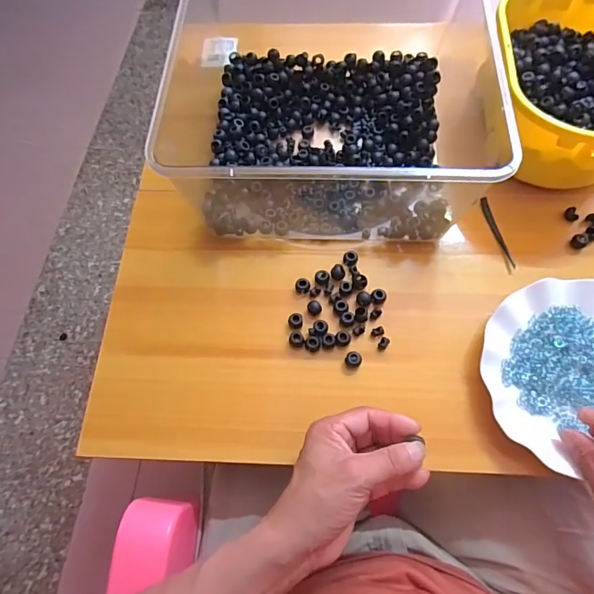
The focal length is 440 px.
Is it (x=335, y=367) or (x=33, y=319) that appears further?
(x=33, y=319)

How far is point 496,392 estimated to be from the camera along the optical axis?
390 mm

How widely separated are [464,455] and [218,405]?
8.99 inches

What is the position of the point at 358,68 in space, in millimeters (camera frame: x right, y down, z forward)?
(78, -289, 555)

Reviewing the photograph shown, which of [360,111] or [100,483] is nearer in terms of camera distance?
[360,111]

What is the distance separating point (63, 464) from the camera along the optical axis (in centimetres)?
86.8

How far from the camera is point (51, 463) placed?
0.859m

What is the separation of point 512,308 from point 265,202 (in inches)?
11.09

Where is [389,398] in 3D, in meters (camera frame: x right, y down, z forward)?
(0.088, 0.096, 0.415)

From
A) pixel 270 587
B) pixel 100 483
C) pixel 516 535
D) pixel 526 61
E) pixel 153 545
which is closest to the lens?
pixel 270 587

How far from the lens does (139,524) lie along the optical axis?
0.373 m

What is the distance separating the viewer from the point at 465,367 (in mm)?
432

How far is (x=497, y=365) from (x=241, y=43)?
0.568 meters

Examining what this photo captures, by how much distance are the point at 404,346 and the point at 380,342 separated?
25 millimetres

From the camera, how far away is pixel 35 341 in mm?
986

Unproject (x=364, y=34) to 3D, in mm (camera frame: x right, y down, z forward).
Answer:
(99, -386, 645)

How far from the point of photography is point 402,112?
0.520 metres

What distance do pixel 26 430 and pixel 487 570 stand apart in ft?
2.848

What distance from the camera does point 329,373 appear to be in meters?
0.426

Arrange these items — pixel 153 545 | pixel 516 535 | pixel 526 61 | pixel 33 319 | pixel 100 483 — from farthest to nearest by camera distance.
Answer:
pixel 33 319, pixel 100 483, pixel 526 61, pixel 516 535, pixel 153 545

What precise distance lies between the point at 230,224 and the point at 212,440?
220 mm

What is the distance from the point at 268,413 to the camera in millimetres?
414

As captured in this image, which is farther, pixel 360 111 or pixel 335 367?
pixel 360 111
